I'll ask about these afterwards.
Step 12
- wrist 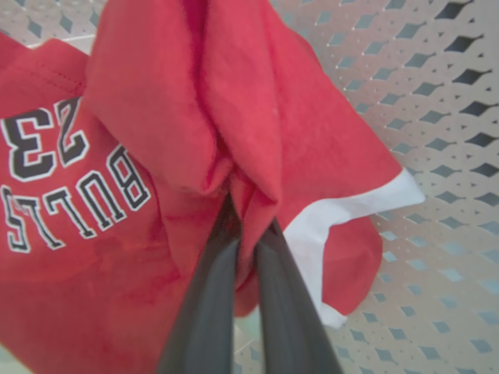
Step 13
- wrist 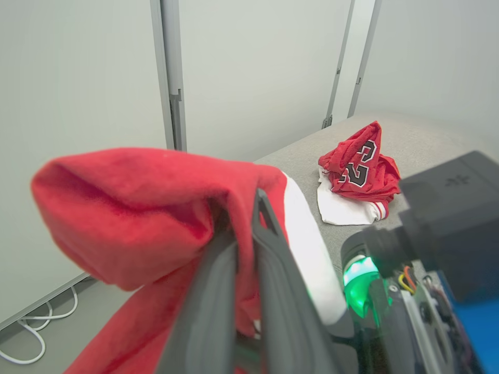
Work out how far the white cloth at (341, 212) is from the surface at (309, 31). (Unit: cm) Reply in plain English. About 92.8 cm, straight-line.
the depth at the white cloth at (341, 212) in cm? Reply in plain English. About 47.6 cm.
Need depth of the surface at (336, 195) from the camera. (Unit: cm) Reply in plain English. 51.1 cm from the camera.
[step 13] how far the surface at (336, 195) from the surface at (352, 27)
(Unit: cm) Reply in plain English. My estimate is 119.5 cm.
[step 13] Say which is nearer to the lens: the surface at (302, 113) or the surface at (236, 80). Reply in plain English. Closer: the surface at (236, 80)
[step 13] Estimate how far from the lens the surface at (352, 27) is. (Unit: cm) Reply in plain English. Maybe 126.7 cm.
